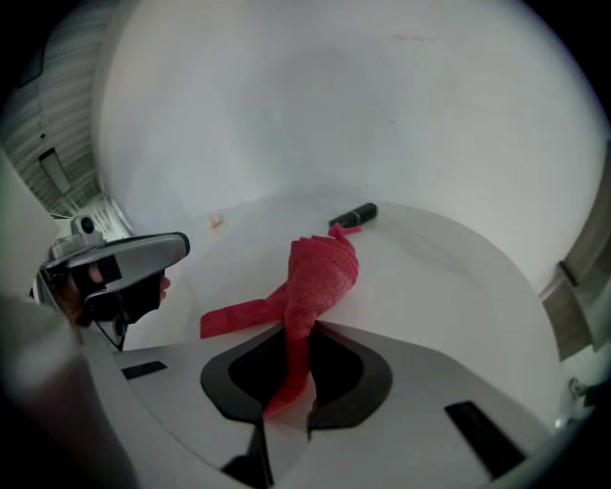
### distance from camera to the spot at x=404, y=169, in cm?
26.9

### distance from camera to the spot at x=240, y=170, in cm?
40.8

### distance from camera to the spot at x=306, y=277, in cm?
10.2

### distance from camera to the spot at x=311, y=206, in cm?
29.0

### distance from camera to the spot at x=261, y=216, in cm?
33.6

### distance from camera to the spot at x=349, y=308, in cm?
12.2

